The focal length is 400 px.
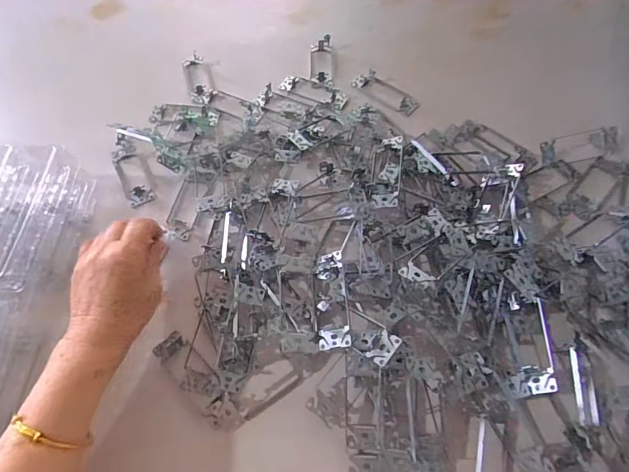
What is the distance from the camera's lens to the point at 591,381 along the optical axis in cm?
42.3

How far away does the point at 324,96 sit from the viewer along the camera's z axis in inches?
23.66

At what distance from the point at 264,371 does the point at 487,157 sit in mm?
382

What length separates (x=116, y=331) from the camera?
0.34 metres

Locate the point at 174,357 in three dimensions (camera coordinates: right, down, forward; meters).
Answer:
(-0.150, 0.129, 0.410)

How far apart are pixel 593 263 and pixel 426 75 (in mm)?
395

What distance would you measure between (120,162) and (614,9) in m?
0.85

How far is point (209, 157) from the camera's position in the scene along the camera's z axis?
1.693 ft

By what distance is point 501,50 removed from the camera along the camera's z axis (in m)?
0.73

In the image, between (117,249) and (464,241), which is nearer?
(117,249)

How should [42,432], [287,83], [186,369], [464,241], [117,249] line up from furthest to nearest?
[287,83] > [464,241] > [186,369] > [117,249] > [42,432]

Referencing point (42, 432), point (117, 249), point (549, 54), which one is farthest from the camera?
point (549, 54)

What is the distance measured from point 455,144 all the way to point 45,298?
543 mm

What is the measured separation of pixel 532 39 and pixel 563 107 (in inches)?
6.30

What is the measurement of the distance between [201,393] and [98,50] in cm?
68.0

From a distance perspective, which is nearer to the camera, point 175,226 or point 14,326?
point 14,326

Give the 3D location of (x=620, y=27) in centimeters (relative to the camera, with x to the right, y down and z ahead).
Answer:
(52.1, -35.8, 73.6)

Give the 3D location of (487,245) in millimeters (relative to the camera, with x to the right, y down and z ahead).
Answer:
(192, 11, 466)

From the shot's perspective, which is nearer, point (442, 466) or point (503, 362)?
point (442, 466)

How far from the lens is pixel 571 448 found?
379 mm

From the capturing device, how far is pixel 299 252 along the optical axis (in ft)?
1.54

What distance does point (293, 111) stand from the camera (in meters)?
0.56

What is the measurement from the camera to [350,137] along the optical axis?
55.2cm
